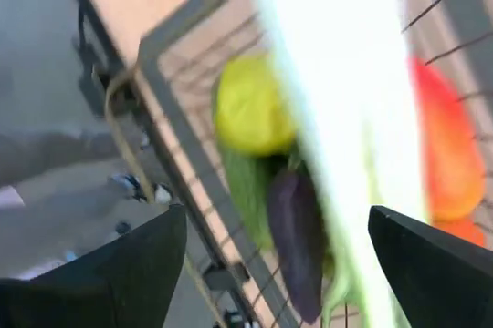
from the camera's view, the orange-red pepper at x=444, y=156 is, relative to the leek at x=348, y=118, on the right.
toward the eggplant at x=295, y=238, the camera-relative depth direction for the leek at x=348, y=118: farther
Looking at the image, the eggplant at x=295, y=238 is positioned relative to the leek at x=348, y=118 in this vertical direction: down.
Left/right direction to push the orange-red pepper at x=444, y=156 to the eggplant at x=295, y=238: left.
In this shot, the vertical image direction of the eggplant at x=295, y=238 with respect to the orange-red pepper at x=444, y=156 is down.
